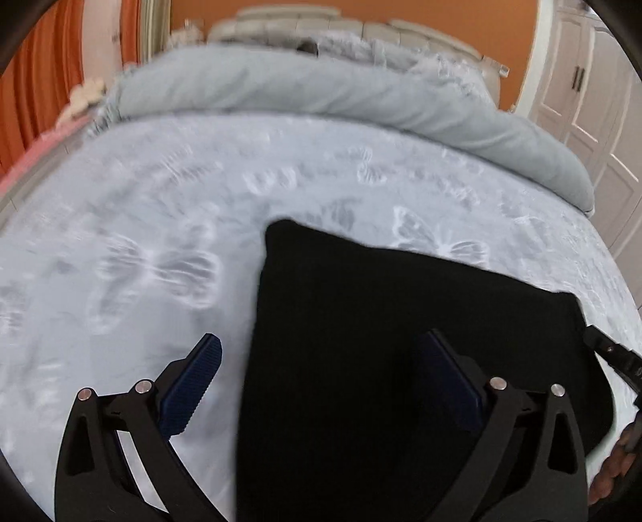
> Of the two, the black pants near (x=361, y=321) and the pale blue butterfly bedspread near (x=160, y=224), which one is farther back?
The pale blue butterfly bedspread is deeper.
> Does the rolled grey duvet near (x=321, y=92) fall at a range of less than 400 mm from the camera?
No.
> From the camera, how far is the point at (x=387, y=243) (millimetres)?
Approximately 234 mm.
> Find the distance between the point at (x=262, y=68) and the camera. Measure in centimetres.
About 47.7 cm from the camera.
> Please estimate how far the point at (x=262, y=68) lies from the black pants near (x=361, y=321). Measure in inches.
Around 25.3 in.
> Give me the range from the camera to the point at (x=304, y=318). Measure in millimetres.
Its depth is about 160 mm.
